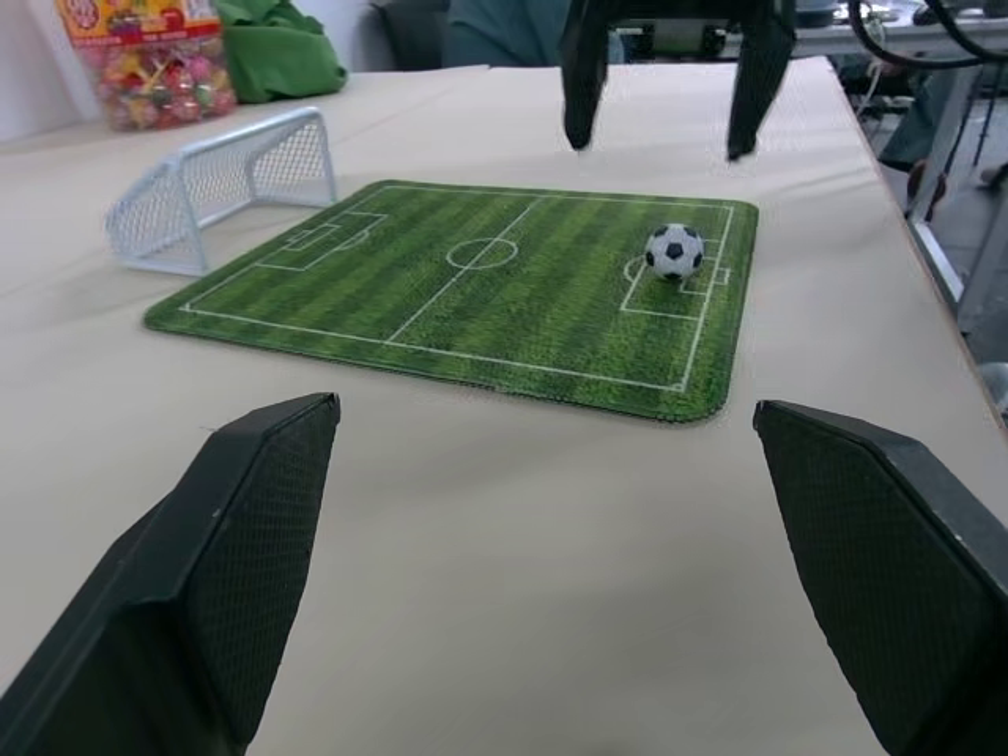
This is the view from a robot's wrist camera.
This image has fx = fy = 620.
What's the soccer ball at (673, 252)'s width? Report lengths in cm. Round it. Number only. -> 2
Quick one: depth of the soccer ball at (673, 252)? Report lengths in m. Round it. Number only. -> 0.25
